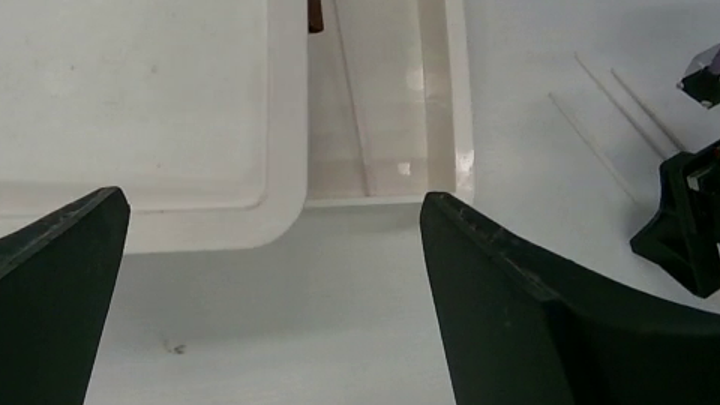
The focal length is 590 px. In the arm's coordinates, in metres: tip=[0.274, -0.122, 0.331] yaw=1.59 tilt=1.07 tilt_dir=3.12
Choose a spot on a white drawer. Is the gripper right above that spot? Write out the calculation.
White drawer: at (459, 51)
Where the gripper would land: (267, 214)
Offset right in the picture ≈ 0.141 m
Offset up in the picture ≈ 0.127 m
Picture right, in the arm's axes = (cos(yaw), sin(yaw)) = (cos(1.59), sin(1.59)) = (-0.019, 1.000)
Picture up, in the arm's axes = (-sin(yaw), cos(yaw)) = (-1.000, -0.019)
Move = offset right × picture right + offset up × picture up = 0.141 × (-0.019, 1.000) + 0.127 × (-1.000, -0.019) = (-0.130, 0.139) m
New position = tip + move = (0.274, -0.122) + (-0.130, 0.139) = (0.144, 0.017) m
Length of the move = √((-0.130)² + 0.139²) = 0.190 m
Lined up (within 0.02 m)? 0.190 ≥ 0.02, so no
